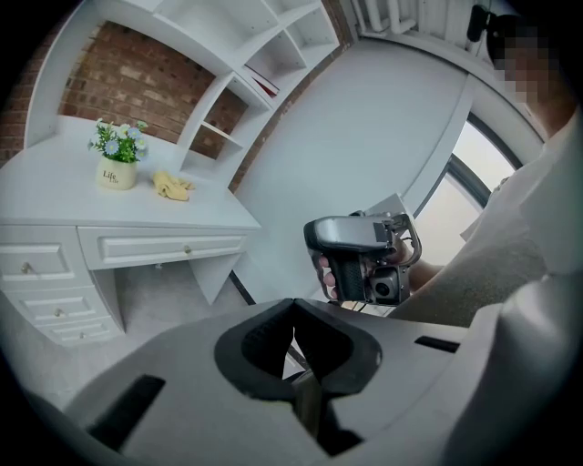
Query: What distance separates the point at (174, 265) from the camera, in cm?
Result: ~88.5cm.
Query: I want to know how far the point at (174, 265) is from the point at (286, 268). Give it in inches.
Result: ~35.5in.
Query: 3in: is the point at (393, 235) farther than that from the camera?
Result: Yes.
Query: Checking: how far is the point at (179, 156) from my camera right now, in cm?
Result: ~47.8cm.
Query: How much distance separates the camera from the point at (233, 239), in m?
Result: ~0.549m.
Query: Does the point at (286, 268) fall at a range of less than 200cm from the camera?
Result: Yes.
